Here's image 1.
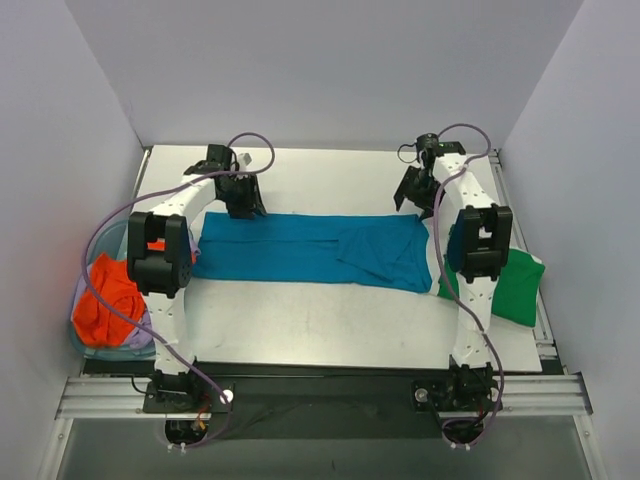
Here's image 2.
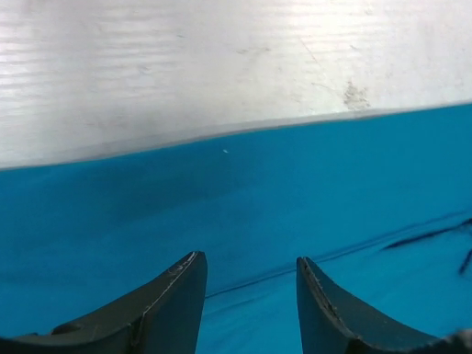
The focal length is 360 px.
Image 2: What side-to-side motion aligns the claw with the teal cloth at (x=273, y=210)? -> Close to 1.1cm to the right.
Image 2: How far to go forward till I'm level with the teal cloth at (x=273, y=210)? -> 5.1cm more.
